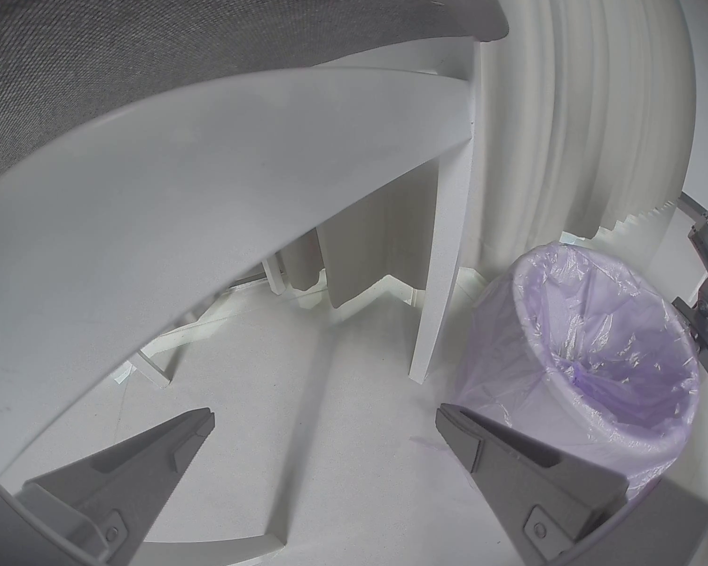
The image puts the spot at pixel (x=421, y=194) at a depth of 0.39 meters.
The range from the camera to the spot at pixel (x=384, y=492) is 0.26 meters.
A straight line from the spot at pixel (x=384, y=492) to the spot at pixel (x=222, y=239) would be 0.37 meters long.
The spot at pixel (x=283, y=338) lies at roughly 0.47 meters from the camera.
The distance of the spot at pixel (x=262, y=298) from the spot at pixel (x=176, y=395) is about 0.30 meters.
Measured from the camera, the spot at pixel (x=176, y=395) is 0.36 meters away.
Taking depth into account, the spot at pixel (x=319, y=215) and the spot at pixel (x=283, y=338) are 0.44 meters apart.
